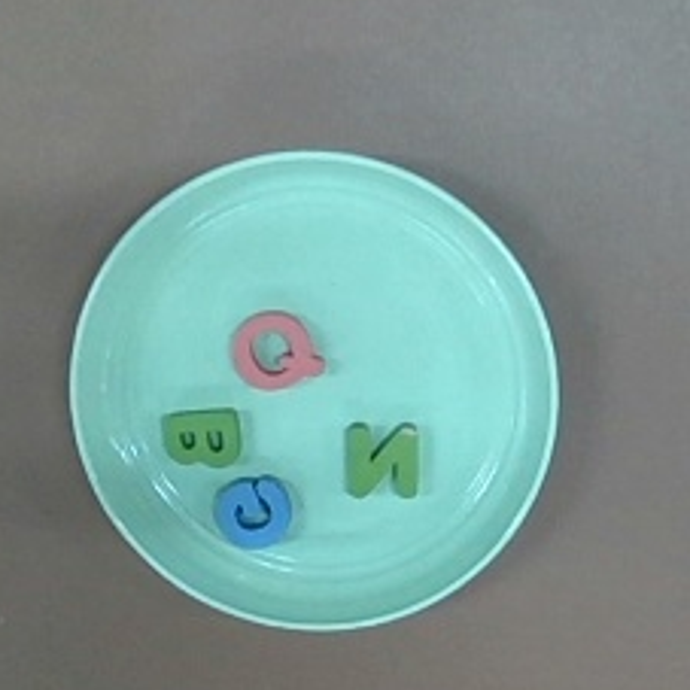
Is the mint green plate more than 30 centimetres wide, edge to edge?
no

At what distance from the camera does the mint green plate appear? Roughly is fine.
48 centimetres

